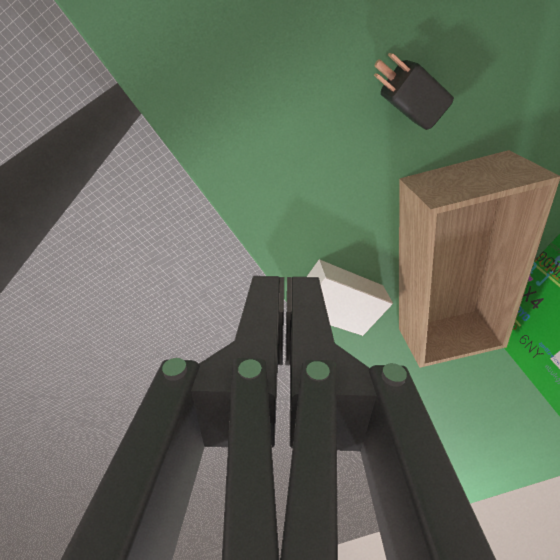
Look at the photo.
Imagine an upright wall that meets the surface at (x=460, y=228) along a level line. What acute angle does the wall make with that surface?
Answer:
90°
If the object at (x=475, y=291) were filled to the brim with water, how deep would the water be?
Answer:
5.0 centimeters
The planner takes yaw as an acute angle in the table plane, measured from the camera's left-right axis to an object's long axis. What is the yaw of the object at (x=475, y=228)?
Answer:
78°
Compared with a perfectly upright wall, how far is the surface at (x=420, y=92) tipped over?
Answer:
90°
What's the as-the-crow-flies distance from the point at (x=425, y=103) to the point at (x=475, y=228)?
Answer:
14.3 centimeters
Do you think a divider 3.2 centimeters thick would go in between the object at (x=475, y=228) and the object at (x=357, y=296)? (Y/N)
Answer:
N
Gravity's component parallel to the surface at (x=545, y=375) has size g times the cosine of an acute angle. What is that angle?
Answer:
0°
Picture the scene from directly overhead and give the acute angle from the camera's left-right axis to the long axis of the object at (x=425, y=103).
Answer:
33°
